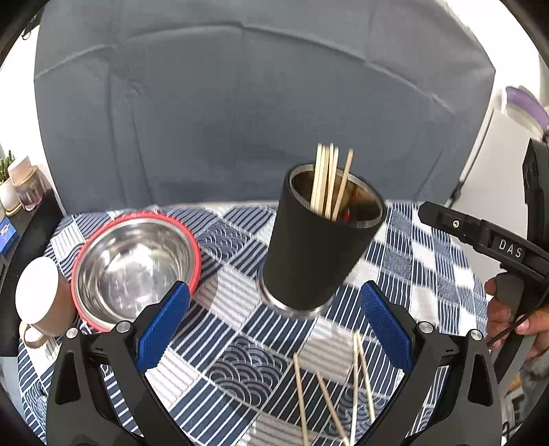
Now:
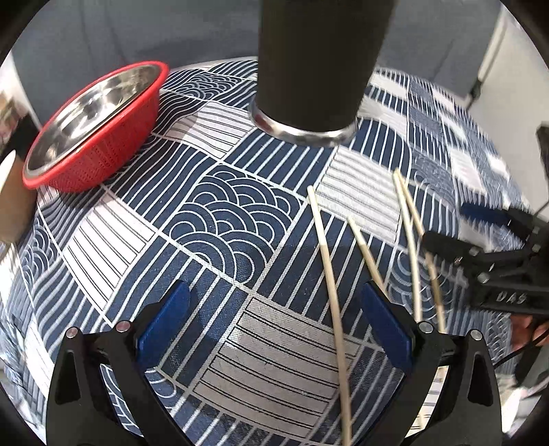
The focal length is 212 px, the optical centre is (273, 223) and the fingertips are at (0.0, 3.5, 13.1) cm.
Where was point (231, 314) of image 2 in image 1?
[248, 421]
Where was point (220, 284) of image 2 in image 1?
[242, 407]
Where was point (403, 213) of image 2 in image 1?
[354, 364]
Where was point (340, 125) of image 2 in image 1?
[320, 303]
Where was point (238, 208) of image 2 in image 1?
[251, 368]
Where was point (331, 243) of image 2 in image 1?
[304, 386]
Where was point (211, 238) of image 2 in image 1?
[236, 383]
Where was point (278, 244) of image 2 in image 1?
[274, 387]
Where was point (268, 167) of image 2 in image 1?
[270, 338]
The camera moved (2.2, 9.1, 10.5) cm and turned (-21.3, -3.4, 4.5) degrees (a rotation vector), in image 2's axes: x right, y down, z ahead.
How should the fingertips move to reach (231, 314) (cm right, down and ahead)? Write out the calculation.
Same point in image 1: (248, 421)
Lens distortion: large, but it mostly cancels out here
Corrected for the turn = (248, 421) rotated by (21.3, 3.4, -4.5) degrees = (274, 308)
Shift in x = 274 - 231 = 43 px
Pixels from centre = 274 - 273 = 1 px
Depth = (focal length * move right - pixels from centre * move ahead) / shift = (212 * 2.2 - 1 * 10.5) / 43 = (466.4 - 10.5) / 43 = 455.9 / 43 = 10.6 cm
Right of the camera ≈ -2.3 cm
Down from the camera ≈ 4.9 cm
From the fingertips = (right, down, depth) - fingertips = (-2.3, 4.9, 10.6) - (0.0, 3.5, 13.1) = (-2.3, 1.4, -2.5) cm
Between the fingers? maybe
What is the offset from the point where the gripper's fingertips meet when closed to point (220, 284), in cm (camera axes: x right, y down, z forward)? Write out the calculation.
Same point in image 1: (242, 407)
Lens distortion: too large to triangulate
Depth by eye ≈ 11.8 cm
Right of the camera ≈ -3.1 cm
Down from the camera ≈ 3.6 cm
From the fingertips = (right, down, depth) - fingertips = (-3.1, 3.6, 11.8) - (0.0, 3.5, 13.1) = (-3.1, 0.1, -1.3) cm
Between the fingers? maybe
